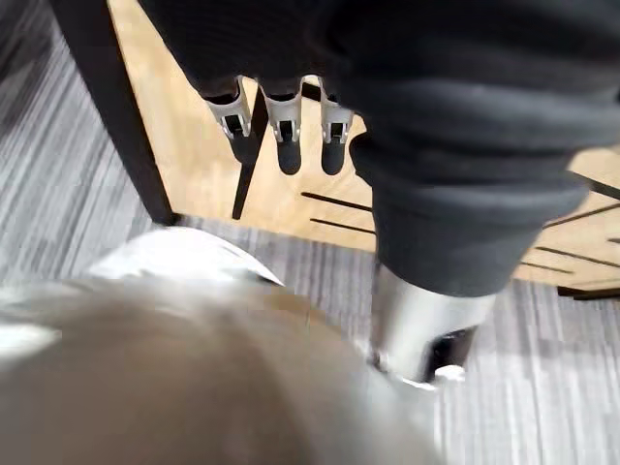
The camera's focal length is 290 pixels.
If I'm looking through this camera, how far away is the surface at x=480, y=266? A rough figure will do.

3 in

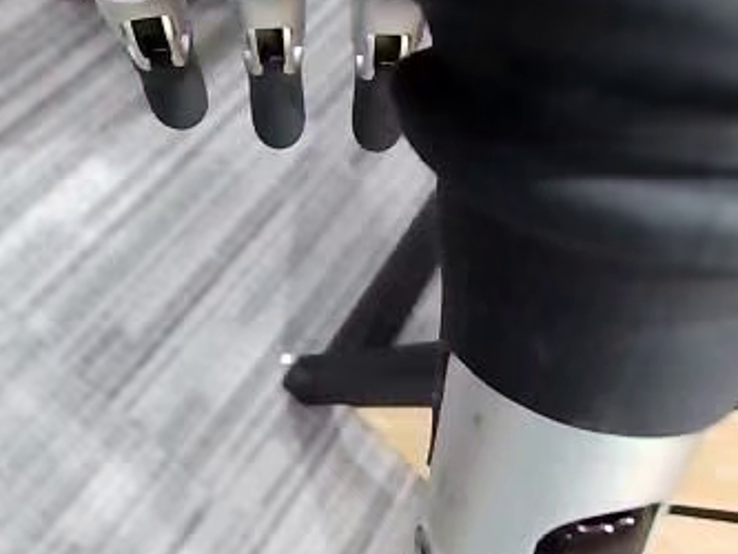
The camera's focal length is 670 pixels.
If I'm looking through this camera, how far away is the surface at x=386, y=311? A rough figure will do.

34 in

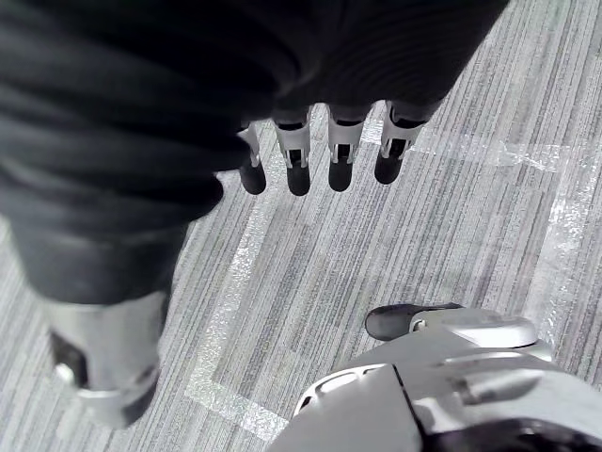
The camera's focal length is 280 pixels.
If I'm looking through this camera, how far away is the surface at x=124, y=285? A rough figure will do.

3 in

